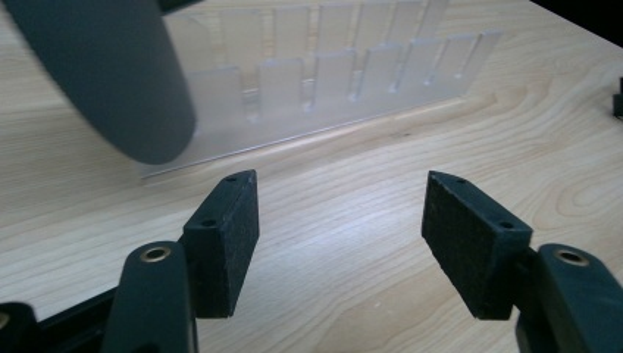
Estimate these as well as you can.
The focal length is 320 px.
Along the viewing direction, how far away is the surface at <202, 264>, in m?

0.073 meters

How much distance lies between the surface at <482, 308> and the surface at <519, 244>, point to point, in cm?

1.8 centimeters

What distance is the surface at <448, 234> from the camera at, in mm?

91 millimeters

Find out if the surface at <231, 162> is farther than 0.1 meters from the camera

Yes

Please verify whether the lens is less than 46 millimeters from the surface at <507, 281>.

No

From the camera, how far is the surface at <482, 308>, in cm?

7.7 centimeters

